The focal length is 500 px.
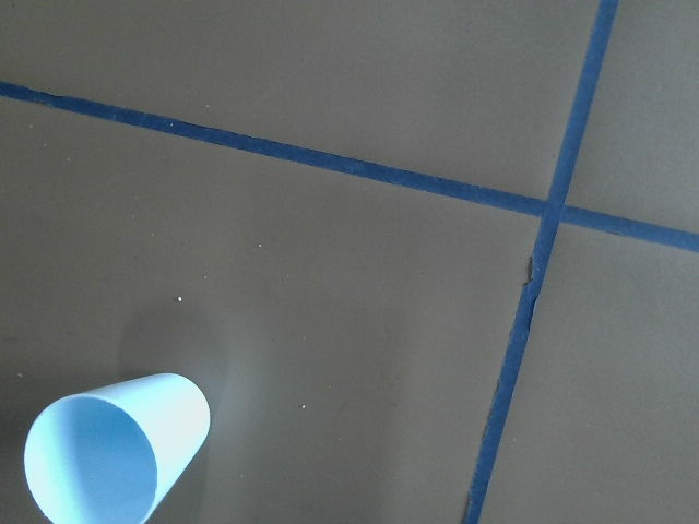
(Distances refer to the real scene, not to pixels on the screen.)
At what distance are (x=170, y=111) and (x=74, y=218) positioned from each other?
100 millimetres

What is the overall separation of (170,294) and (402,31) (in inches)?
8.81

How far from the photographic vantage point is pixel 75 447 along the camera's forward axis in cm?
27.9

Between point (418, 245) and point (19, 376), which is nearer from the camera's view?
point (418, 245)

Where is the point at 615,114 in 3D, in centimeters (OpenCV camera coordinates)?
(15.3, -8.4, 29.1)

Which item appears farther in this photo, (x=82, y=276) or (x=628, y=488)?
(x=82, y=276)

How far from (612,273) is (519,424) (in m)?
0.10

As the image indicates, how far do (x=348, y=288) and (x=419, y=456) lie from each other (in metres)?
0.11

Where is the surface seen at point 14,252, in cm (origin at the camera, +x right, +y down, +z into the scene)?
(-23.6, -0.5, 35.3)

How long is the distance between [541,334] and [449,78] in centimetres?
16.4

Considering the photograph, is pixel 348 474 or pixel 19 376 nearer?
pixel 348 474

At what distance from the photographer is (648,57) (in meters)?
0.29

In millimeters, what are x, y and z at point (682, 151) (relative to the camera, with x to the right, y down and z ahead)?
(188, -62, 286)

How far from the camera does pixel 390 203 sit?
0.31 metres

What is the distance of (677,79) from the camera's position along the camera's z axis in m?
0.28

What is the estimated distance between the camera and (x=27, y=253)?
13.85 inches

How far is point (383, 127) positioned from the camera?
31.1cm

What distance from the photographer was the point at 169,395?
0.980ft

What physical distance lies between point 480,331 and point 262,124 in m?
0.19

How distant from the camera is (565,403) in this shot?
0.30 metres

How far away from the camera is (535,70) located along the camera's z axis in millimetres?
297
